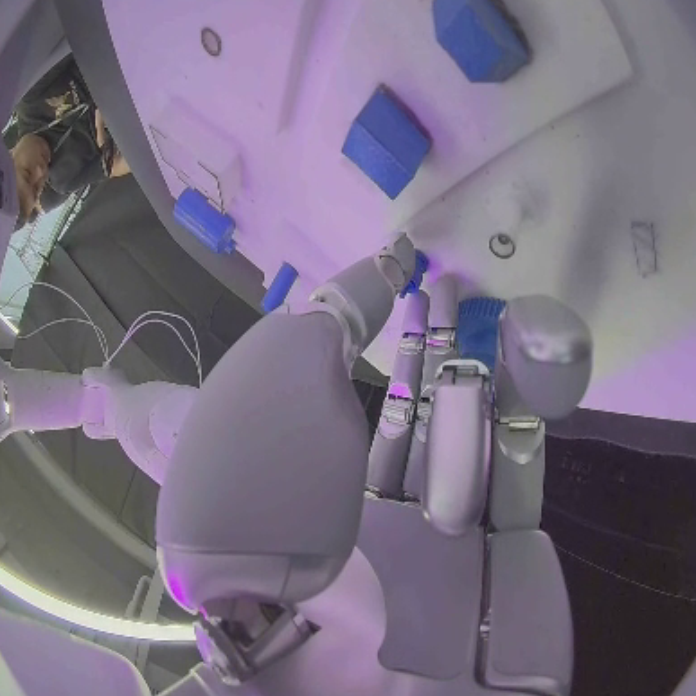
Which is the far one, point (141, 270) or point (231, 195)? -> point (141, 270)
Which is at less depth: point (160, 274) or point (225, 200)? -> point (225, 200)
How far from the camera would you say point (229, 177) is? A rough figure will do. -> 0.14 meters
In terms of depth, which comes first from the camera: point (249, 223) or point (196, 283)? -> point (249, 223)
